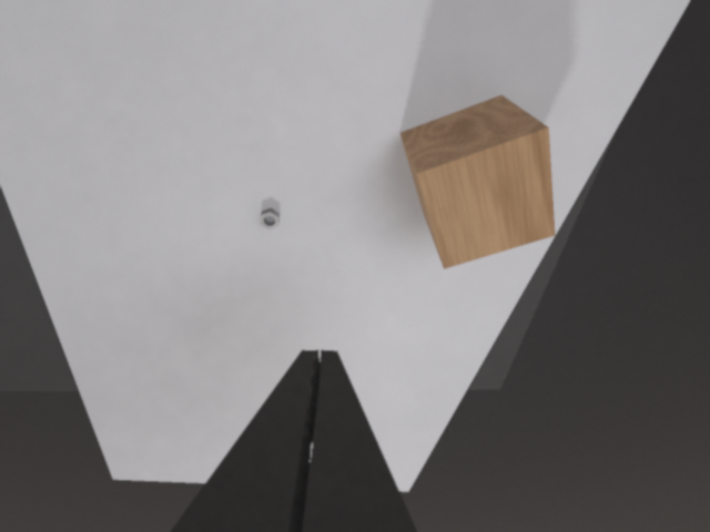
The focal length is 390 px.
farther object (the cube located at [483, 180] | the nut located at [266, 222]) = The nut
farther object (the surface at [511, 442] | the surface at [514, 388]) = The surface at [511, 442]
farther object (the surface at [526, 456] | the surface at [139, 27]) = The surface at [526, 456]
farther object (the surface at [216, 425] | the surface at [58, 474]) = The surface at [58, 474]
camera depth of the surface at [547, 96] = 17.8 cm
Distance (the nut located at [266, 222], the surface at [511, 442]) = 223.4 cm
